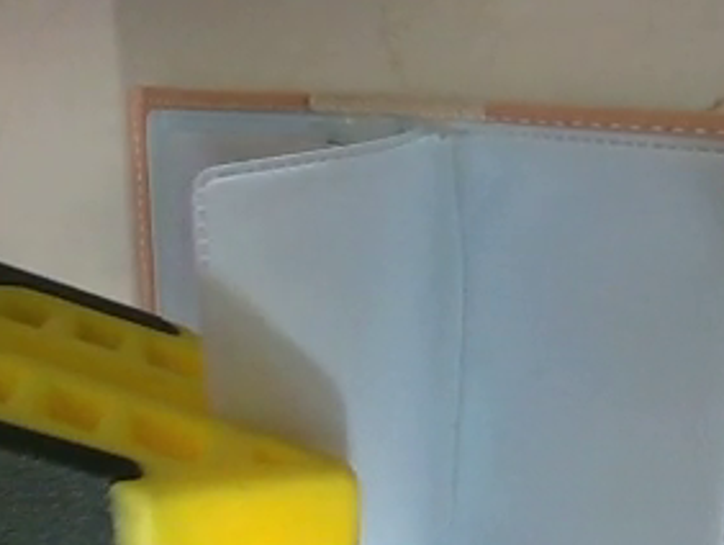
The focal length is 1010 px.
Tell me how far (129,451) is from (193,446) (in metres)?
0.01

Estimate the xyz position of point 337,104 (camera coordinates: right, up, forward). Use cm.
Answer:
(-0.5, 3.0, 18.6)

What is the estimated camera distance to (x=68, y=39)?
0.26 m

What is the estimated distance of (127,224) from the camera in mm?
247

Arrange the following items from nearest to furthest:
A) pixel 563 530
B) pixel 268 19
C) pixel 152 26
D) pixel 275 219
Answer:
pixel 275 219 → pixel 563 530 → pixel 268 19 → pixel 152 26

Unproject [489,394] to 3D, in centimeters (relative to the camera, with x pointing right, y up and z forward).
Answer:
(1.9, -1.9, 15.5)

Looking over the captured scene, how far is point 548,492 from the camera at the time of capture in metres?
0.15

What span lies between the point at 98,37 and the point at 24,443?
163 millimetres

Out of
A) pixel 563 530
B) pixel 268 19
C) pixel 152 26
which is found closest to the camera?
pixel 563 530

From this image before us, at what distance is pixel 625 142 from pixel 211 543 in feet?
0.24

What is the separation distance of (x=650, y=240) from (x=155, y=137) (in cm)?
12.6

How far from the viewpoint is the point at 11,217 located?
0.30m

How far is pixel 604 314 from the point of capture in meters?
0.14

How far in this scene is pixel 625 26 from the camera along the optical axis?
0.14m

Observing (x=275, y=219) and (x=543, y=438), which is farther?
(x=543, y=438)

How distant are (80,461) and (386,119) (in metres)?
0.09

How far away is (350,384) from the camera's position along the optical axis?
0.13m

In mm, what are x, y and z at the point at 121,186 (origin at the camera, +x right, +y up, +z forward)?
(-59, 21, 246)

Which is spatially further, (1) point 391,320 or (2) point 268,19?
(2) point 268,19

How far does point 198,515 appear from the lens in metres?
0.11

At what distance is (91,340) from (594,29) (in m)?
0.08

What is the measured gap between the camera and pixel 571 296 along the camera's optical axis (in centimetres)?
14.3

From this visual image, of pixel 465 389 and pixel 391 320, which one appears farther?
pixel 465 389
